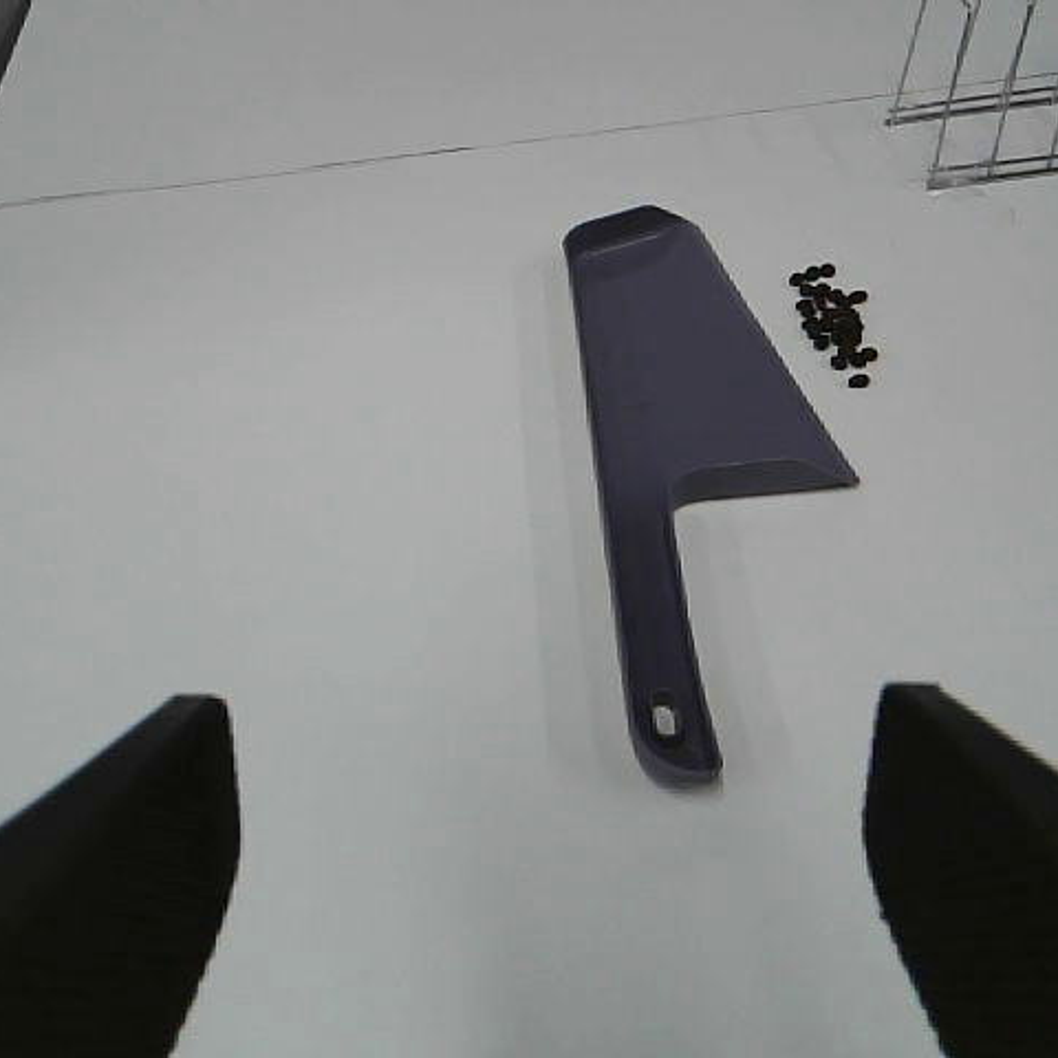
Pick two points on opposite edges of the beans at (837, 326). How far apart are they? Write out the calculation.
True span ≈ 2.9 cm
Edges: (805, 335), (863, 320)
Apparent span = √((863 - 805)² + (335 - 320)²) = 60 px
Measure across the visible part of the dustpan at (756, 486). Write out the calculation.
True span ≈ 10.8 cm
Edges: (601, 507), (854, 473)
Apparent span = √((854 - 601)² + (507 - 473)²) = 255 px
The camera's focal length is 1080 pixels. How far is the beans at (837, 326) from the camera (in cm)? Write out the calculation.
Depth = focal length · true span / apparent span = 1080 · 2.9 / 60 = 52.2 cm
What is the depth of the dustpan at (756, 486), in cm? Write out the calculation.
Depth = focal length · true span / apparent span = 1080 · 10.8 / 255 = 45.7 cm
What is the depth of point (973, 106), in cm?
63.4
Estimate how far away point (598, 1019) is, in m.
0.328
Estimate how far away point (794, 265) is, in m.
0.552
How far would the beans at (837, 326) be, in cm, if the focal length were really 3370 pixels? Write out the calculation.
Depth = focal length · true span / apparent span = 3370 · 2.9 / 60 = 162.9 cm
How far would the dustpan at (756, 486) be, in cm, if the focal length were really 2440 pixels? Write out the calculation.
Depth = focal length · true span / apparent span = 2440 · 10.8 / 255 = 103.3 cm
